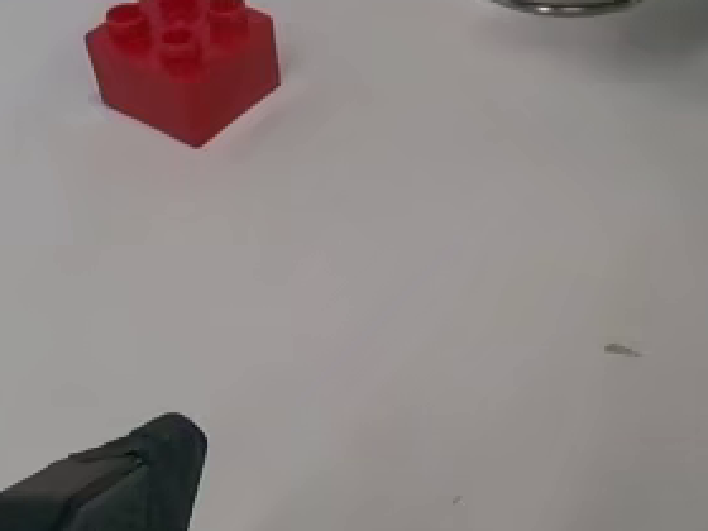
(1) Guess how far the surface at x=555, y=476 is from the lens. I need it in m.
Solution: 0.170 m.
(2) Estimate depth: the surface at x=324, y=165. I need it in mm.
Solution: It's 237 mm away.
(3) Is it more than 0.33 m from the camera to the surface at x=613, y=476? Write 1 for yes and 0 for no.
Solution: 0
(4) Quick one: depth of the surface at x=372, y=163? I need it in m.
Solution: 0.237 m from the camera.
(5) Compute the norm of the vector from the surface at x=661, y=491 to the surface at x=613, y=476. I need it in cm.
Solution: Somewhere around 0.9 cm.
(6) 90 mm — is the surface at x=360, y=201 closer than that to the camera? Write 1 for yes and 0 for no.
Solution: 0
